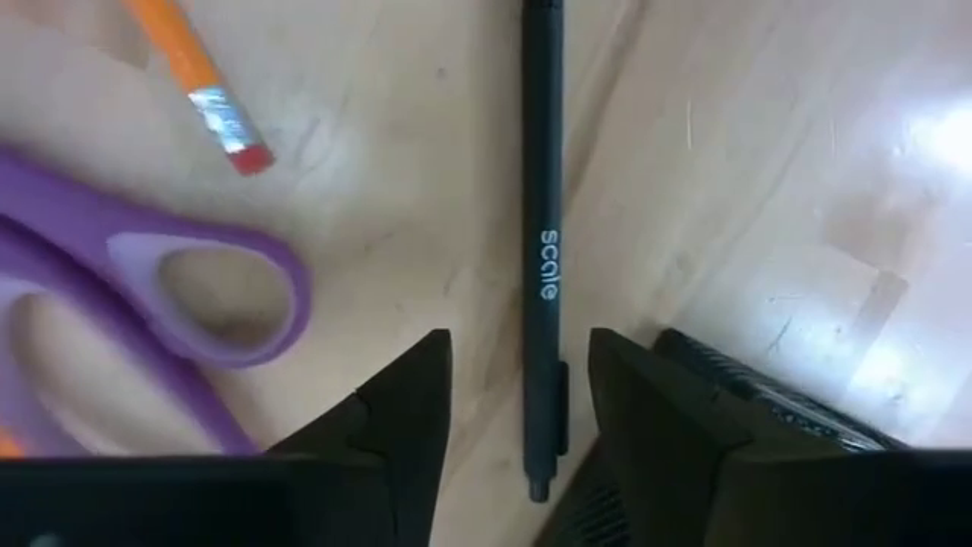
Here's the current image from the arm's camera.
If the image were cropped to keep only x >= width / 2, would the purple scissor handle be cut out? yes
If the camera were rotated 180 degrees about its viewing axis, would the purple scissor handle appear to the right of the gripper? yes
